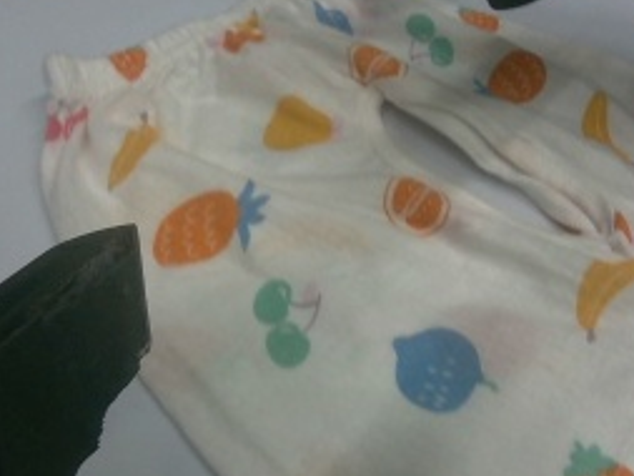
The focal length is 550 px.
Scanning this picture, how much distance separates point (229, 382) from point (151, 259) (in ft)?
0.180

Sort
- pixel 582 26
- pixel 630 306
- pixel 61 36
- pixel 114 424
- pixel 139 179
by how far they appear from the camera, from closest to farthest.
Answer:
pixel 114 424, pixel 630 306, pixel 139 179, pixel 61 36, pixel 582 26

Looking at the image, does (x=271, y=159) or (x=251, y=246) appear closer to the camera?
(x=251, y=246)

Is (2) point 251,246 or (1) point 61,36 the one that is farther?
(1) point 61,36

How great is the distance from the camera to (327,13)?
30.1 cm

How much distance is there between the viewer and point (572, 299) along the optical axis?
7.53 inches

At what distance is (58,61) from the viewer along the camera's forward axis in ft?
0.816

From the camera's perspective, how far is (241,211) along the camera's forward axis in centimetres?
20.9

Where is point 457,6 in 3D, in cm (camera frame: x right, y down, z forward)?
(8.3, -13.7, 31.2)

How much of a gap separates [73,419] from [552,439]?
143mm

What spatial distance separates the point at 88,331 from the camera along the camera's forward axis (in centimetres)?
7.1

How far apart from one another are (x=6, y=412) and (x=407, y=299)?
14.6 cm

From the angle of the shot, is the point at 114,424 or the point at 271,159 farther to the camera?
the point at 271,159

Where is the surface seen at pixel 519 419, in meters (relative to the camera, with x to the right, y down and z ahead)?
(0.063, 0.056, 0.164)

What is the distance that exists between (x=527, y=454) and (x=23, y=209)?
19.2 centimetres

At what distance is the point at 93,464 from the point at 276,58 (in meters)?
0.180

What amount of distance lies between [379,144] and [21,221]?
0.142 m

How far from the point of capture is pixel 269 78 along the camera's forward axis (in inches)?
9.76

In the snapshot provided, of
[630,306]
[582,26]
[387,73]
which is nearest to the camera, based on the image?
[630,306]

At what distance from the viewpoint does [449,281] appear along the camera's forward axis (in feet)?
0.640

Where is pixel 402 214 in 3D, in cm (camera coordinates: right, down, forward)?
(3.4, -0.9, 21.0)

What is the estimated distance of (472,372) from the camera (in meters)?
0.173

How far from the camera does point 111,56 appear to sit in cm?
25.4
